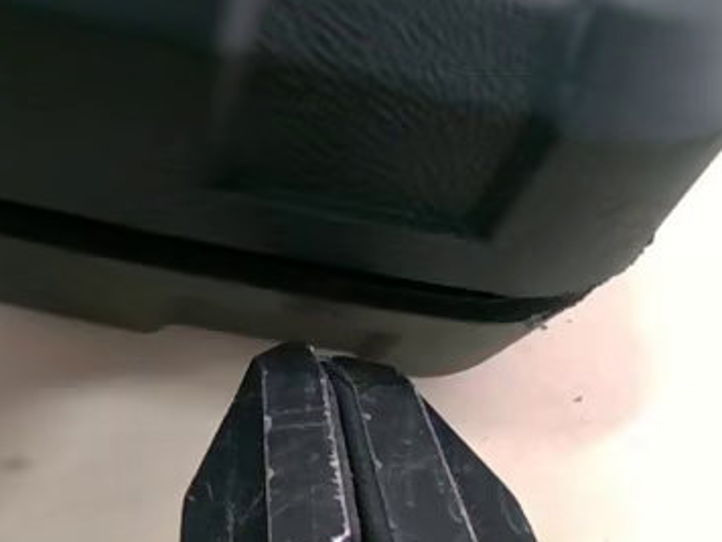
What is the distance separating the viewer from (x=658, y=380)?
137 mm

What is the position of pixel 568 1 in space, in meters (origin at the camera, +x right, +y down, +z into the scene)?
(0.018, -0.024, 0.076)

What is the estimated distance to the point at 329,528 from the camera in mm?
61

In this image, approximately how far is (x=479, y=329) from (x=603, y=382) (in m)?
0.037

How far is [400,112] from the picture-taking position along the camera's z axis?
3.04 inches

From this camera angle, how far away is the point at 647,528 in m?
0.122

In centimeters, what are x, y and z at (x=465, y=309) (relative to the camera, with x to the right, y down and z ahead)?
(1.3, 0.5, 10.4)

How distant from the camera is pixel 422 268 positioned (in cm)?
9.6

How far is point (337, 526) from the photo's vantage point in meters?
0.061

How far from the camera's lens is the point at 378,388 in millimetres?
77

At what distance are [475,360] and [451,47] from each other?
5.7cm

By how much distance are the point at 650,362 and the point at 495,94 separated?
0.077m

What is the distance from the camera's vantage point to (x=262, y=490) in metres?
0.064

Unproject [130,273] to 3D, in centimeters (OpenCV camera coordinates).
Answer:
(-2.7, 0.0, 9.4)

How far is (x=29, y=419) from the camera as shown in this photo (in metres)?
0.103
